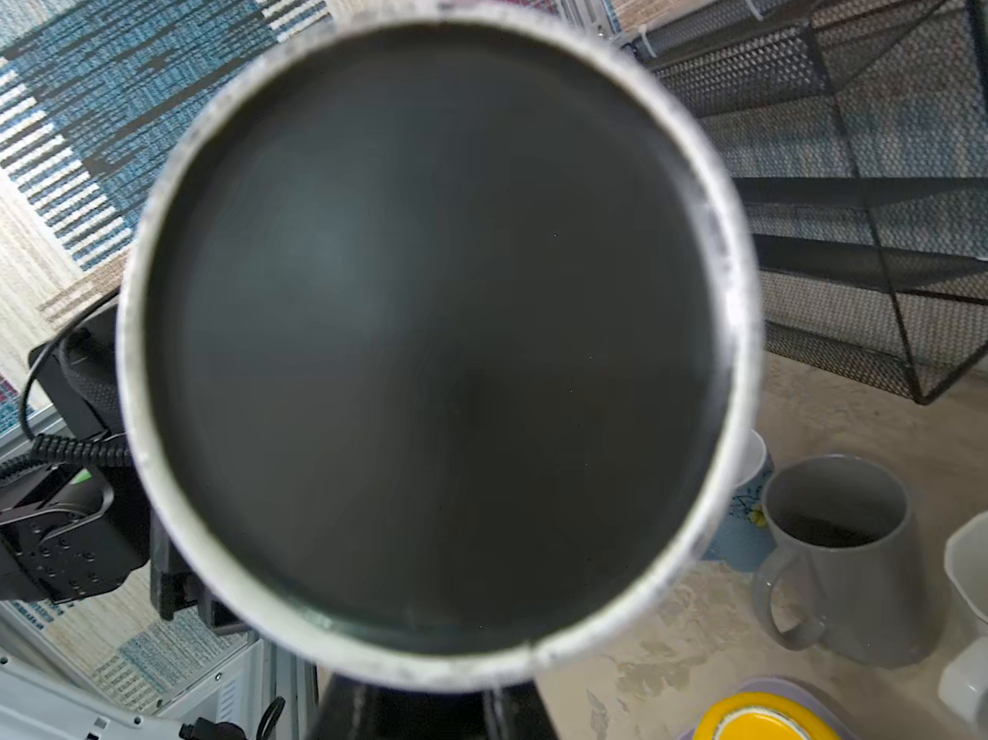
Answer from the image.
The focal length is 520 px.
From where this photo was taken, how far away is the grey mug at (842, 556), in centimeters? 31.5cm.
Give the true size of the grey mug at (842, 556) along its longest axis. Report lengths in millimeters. 131mm.
